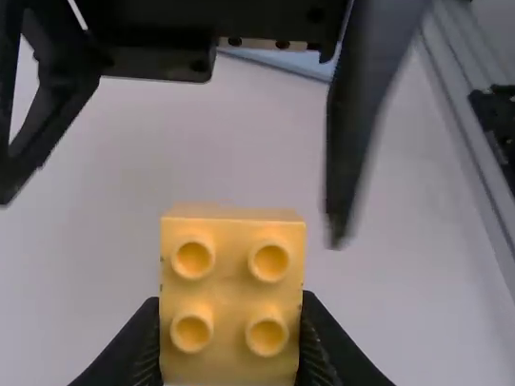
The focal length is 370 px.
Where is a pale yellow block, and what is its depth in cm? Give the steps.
Pixel: (232, 262)
Edge pixels: (160, 295), (301, 300)
Apparent span = √((301 − 160)² + (300 − 295)²) = 141 px
True span ≈ 3.2 cm
Distance = focal length × true span / apparent span = 370 × 3.2 / 141 = 8.4 cm
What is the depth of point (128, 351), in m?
0.065
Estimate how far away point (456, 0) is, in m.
0.676
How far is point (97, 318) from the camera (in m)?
0.254
